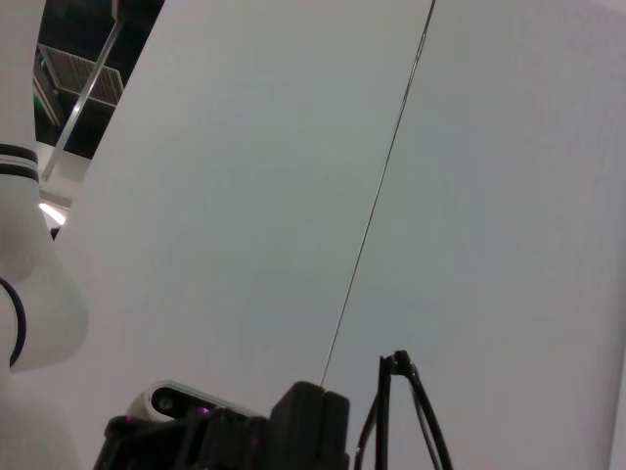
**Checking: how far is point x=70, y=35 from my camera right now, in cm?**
That's 175.1 centimetres.

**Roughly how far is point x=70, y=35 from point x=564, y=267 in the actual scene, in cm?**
155.4 centimetres or so.

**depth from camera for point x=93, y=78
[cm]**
About 172.9 centimetres.

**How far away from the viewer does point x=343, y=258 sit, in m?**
Around 0.795 metres.

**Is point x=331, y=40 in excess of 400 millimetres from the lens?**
yes

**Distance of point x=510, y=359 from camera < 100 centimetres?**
yes

